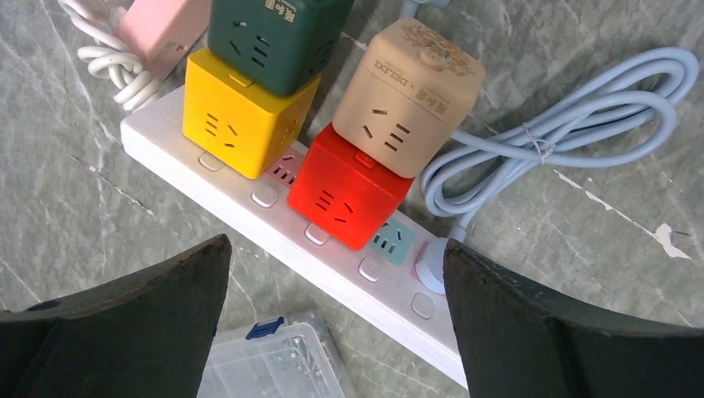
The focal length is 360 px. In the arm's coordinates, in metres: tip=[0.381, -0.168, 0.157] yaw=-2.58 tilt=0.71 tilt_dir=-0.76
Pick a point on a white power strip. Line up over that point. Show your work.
White power strip: pixel (365, 277)
Spot straight below the gripper: (361, 211)
Error right in the image ≈ 0.000 m
Error up in the image ≈ -0.046 m
Image right, in the arm's axes = (cos(yaw), sin(yaw)) = (cos(-2.58), sin(-2.58)) = (-0.846, -0.533)
Image up, in the arm's axes = (-sin(yaw), cos(yaw)) = (0.533, -0.846)
Move = error right × image right + error up × image up = 0.000 × (-0.846, -0.533) + (-0.046) × (0.533, -0.846) = (-0.025, 0.039) m
Goal = tip + move = (0.381, -0.168) + (-0.025, 0.039) = (0.356, -0.129) m
Length of the move = √((-0.025)² + 0.039²) = 0.046 m
Lined up already (within 0.02 m)? 0.046 ≥ 0.02, so no
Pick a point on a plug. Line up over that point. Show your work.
Plug: pixel (414, 87)
Spot straight below the gripper: (361, 211)
Error right in the image ≈ 0.028 m
Error up in the image ≈ 0.065 m
Image right, in the arm's axes = (cos(yaw), sin(yaw)) = (cos(-2.58), sin(-2.58)) = (-0.846, -0.533)
Image up, in the arm's axes = (-sin(yaw), cos(yaw)) = (0.533, -0.846)
Move = error right × image right + error up × image up = 0.028 × (-0.846, -0.533) + 0.065 × (0.533, -0.846) = (0.011, -0.070) m
Goal = tip + move = (0.381, -0.168) + (0.011, -0.070) = (0.392, -0.238) m
Length of the move = √(0.011² + (-0.070)²) = 0.071 m
Lined up already (within 0.02 m)? 0.071 ≥ 0.02, so no
